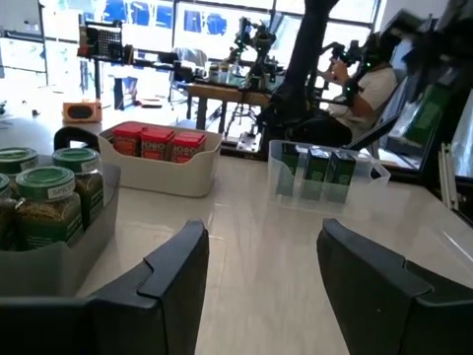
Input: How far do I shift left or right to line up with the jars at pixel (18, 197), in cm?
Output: left: 20.9 cm
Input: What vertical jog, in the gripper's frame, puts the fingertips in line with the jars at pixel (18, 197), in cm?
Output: down: 5.9 cm
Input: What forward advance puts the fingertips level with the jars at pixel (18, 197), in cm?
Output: roughly 17.3 cm
